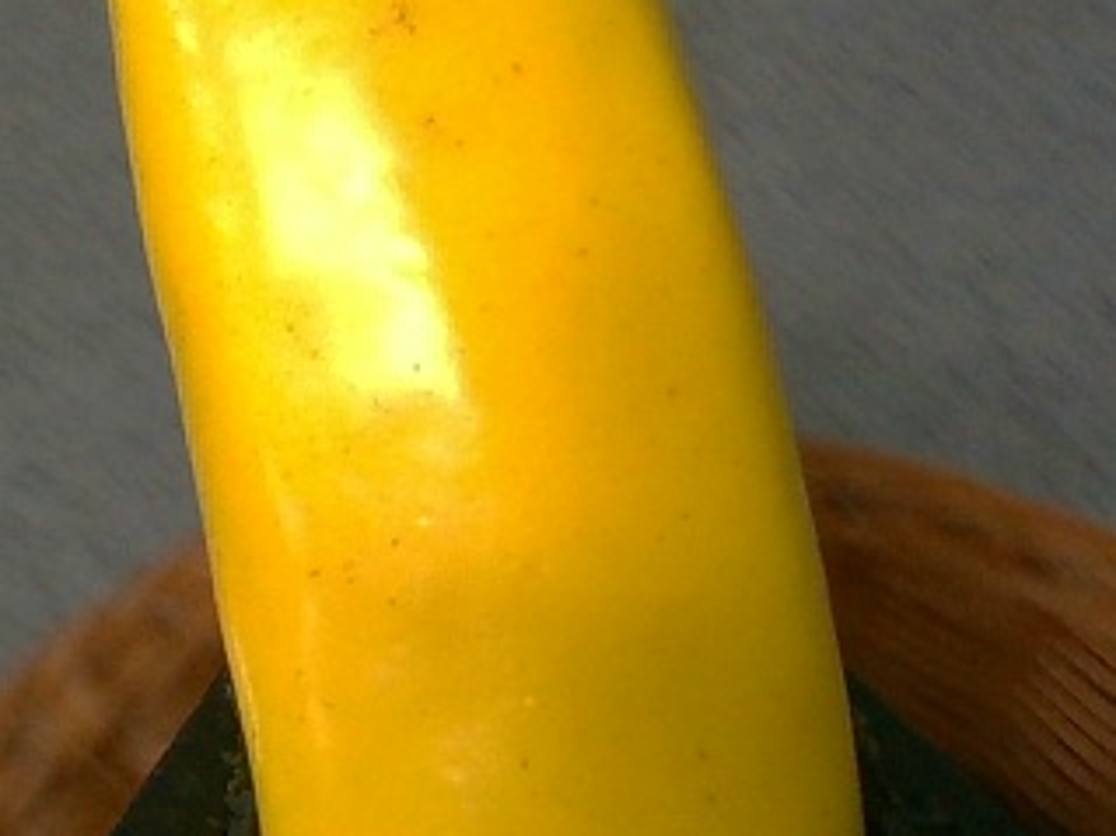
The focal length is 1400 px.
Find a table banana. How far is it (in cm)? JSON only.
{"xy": [540, 676], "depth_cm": 6.9}
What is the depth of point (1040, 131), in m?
0.328
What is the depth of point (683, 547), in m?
0.071
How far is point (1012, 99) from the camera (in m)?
0.335
